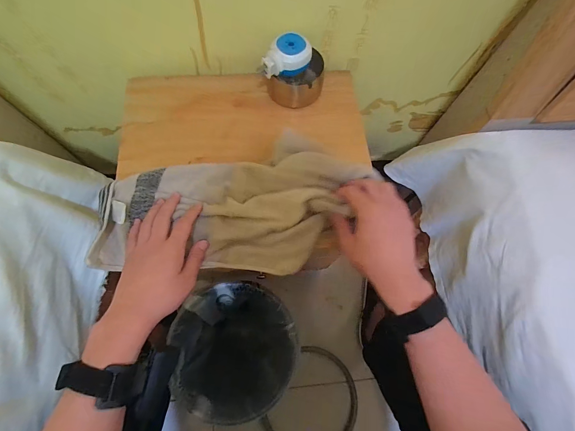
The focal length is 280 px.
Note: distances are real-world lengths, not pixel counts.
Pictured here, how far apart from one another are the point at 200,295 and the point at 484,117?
62.4 cm

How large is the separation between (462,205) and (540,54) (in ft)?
0.808

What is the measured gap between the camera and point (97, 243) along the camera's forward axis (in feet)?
1.199

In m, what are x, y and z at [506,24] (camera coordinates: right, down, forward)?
(0.372, -0.325, 0.478)

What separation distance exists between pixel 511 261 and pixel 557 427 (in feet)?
0.737

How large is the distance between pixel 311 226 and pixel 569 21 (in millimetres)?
422

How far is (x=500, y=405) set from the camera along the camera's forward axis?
0.262 metres

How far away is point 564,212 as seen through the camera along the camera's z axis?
1.319ft

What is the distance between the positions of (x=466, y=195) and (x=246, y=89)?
440mm

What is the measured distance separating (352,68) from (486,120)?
0.255 meters

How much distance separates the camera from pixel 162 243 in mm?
347

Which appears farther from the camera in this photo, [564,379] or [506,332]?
[506,332]

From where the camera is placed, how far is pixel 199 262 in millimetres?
372

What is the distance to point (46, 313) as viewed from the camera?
0.438 metres

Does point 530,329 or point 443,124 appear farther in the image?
point 443,124

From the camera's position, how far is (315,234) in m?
0.389

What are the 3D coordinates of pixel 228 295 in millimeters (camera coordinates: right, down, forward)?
(-122, 165, 576)

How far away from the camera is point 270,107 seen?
0.492 m

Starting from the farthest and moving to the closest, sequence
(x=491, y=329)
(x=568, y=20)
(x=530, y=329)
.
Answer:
(x=491, y=329)
(x=530, y=329)
(x=568, y=20)

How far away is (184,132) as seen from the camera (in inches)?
18.11

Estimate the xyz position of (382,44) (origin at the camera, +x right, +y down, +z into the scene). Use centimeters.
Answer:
(20.5, -37.0, 60.6)

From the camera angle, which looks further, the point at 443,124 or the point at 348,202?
the point at 443,124

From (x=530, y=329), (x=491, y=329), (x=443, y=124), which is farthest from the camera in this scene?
(x=443, y=124)
